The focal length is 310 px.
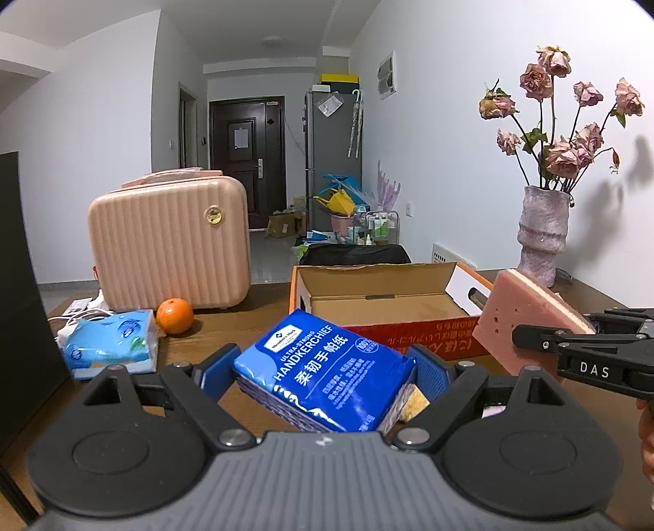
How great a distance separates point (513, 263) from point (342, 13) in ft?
9.208

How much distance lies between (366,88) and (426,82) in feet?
4.332

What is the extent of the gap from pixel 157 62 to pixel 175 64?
1.965ft

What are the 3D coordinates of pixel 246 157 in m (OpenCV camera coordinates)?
(-1.247, -1.822, 4.469)

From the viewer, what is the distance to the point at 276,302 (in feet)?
1.925

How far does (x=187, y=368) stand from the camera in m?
0.105

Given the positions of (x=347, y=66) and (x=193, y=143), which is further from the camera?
(x=193, y=143)

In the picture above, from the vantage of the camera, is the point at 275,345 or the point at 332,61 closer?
the point at 275,345

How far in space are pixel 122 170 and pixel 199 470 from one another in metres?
3.012

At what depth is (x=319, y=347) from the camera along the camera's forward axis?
13.7 cm

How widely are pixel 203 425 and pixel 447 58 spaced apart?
68.77 inches

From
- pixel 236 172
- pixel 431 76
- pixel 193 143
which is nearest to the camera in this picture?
pixel 431 76

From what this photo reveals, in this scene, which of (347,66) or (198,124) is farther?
(198,124)

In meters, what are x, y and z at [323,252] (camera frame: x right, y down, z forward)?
(-0.011, -0.096, 1.372)

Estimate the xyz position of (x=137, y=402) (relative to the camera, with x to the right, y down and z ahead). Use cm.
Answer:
(-5.3, 3.6, 6.9)

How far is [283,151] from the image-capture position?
453.5 cm

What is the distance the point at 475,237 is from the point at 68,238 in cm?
347.3

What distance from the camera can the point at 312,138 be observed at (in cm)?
286.1

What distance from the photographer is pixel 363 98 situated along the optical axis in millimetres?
2737

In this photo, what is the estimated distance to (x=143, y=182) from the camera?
500mm

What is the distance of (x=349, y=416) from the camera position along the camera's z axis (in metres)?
0.108

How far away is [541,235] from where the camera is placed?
58.4 centimetres

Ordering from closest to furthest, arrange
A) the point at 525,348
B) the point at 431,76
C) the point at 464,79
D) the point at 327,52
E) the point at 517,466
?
the point at 517,466
the point at 525,348
the point at 464,79
the point at 431,76
the point at 327,52
